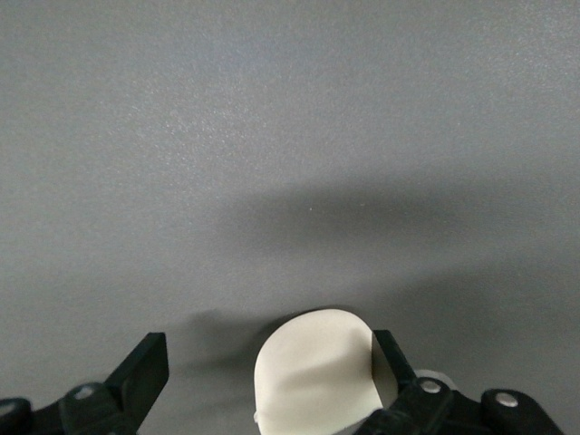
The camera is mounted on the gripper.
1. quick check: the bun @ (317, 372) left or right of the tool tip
right
